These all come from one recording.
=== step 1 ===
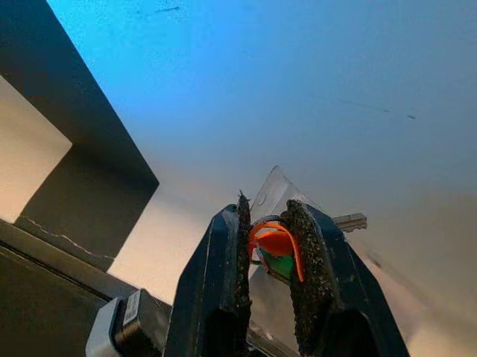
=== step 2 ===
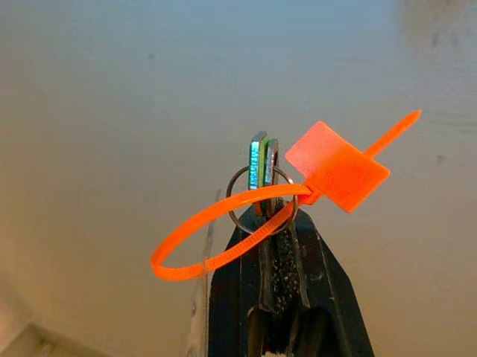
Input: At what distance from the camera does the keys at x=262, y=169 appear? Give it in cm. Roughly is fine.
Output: 9 cm.
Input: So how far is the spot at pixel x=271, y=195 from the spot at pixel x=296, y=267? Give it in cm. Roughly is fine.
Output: 2 cm.
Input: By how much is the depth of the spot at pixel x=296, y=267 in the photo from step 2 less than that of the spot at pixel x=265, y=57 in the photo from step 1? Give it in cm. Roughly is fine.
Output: 14 cm.
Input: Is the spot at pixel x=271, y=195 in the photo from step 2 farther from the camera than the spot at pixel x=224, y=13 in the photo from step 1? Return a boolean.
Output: False
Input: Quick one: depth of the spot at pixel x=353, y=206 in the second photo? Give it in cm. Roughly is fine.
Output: 8 cm.
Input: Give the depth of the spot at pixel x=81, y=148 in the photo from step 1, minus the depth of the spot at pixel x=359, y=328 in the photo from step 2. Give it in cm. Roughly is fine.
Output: 75 cm.
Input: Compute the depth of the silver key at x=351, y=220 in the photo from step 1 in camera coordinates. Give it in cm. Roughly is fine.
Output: 13 cm.
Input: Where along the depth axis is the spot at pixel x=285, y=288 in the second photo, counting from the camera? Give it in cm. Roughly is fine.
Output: 7 cm.
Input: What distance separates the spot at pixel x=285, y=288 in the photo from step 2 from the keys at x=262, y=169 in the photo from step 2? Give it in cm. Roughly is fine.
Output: 3 cm.
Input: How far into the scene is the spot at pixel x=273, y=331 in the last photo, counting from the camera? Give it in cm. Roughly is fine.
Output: 7 cm.
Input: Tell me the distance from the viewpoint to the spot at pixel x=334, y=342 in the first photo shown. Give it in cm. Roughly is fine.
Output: 7 cm.
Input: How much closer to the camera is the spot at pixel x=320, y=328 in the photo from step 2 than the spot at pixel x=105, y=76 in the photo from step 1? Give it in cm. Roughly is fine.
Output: 28 cm.
